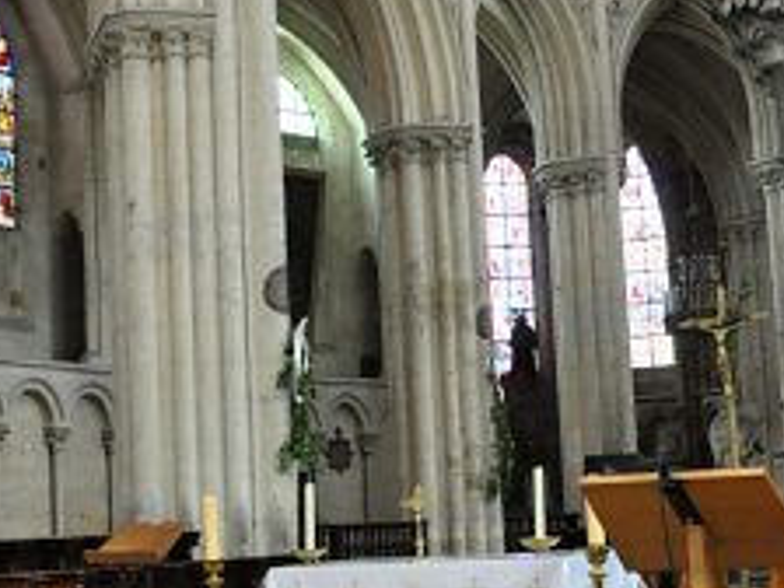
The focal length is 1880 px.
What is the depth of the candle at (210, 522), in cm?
790.4
